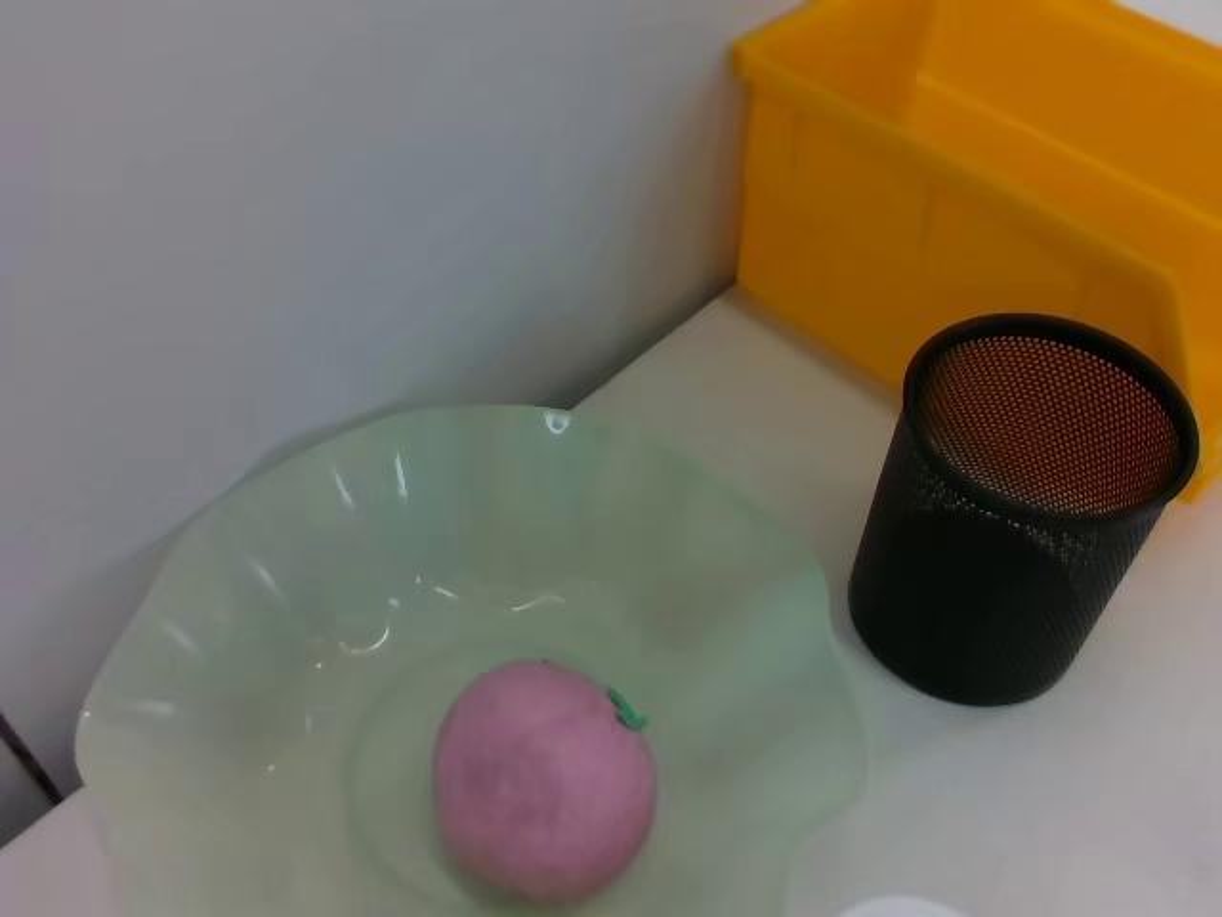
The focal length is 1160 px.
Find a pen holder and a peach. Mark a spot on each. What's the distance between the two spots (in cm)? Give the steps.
Pen holder: at (1012, 518), depth ≈ 31.8 cm
Peach: at (543, 780), depth ≈ 30.7 cm
Difference across the image ≈ 14.4 cm
Depth difference = 31.8 − 30.7 = 1.1 cm
Distance = √(difference across the image² + depth difference²) = √(14.4² + 1.1²) = 14.4 cm
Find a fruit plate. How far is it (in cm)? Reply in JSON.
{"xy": [289, 554], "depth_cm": 37.6}
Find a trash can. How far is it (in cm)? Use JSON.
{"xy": [955, 172], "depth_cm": 39.2}
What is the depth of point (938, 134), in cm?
53.4
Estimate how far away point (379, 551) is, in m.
0.394
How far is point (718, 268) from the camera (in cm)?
52.3
